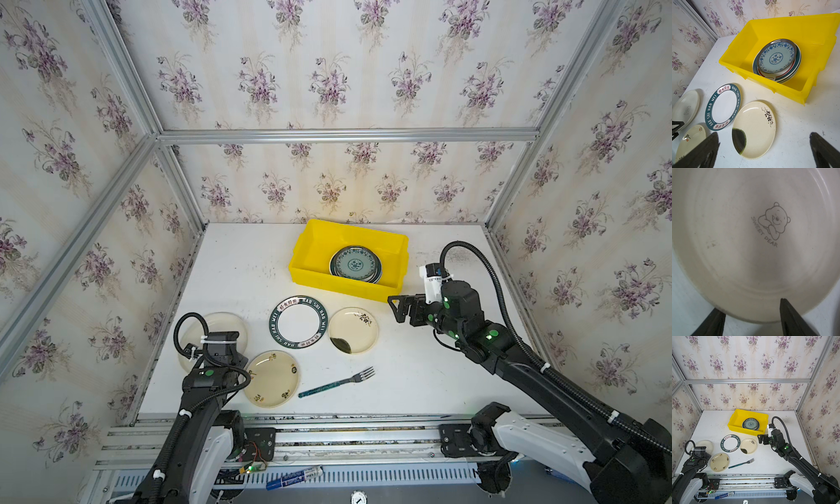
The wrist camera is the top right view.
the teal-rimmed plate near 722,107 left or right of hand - Left
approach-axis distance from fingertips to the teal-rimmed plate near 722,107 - 25.4 centimeters
